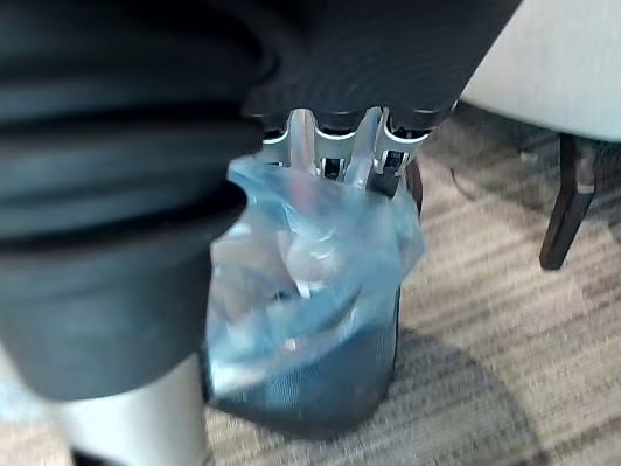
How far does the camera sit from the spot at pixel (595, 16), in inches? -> 8.9 inches.
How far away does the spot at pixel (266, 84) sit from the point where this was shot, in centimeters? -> 6.6 centimeters.
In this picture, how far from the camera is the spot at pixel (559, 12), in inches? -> 9.3 inches.
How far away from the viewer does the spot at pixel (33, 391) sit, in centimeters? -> 6.1 centimeters.
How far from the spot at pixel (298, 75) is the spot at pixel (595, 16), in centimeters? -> 27.1 centimeters.
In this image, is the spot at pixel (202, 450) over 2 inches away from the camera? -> Yes.
